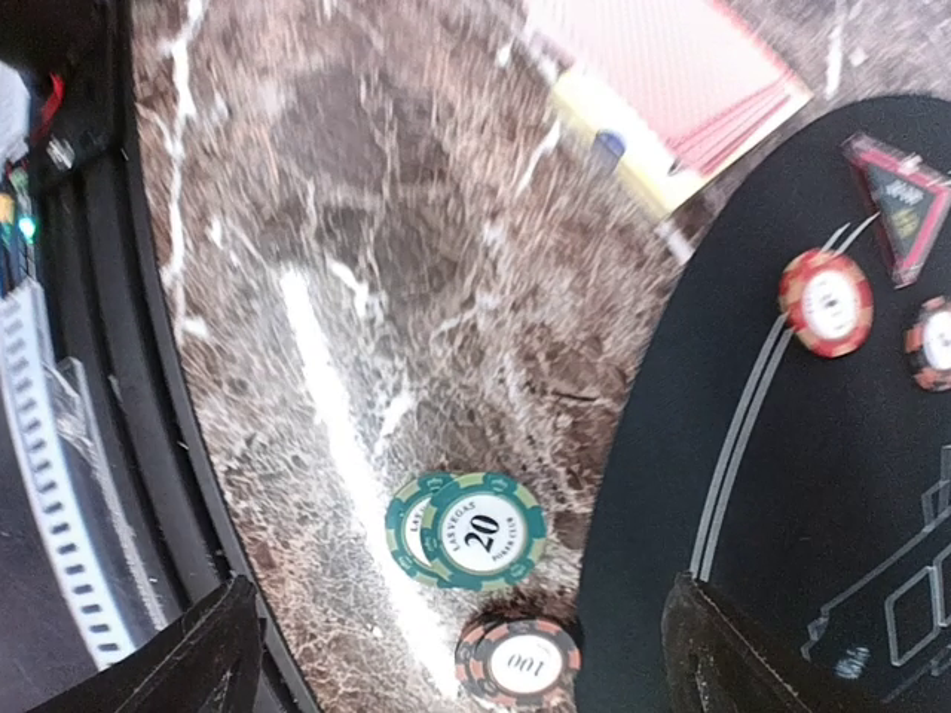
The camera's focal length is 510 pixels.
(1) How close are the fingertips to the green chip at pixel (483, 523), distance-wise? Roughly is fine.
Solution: 6cm
